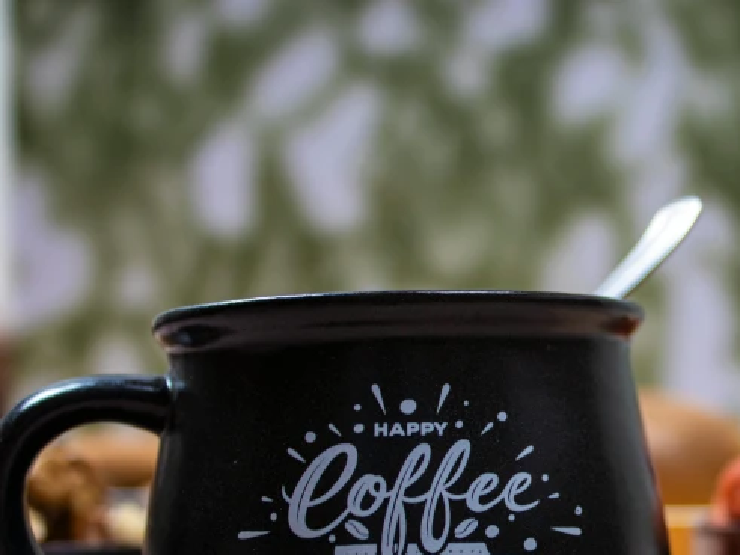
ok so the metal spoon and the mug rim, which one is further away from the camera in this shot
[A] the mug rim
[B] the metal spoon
[B] the metal spoon
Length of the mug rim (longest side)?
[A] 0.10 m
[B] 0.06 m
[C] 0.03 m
[A] 0.10 m
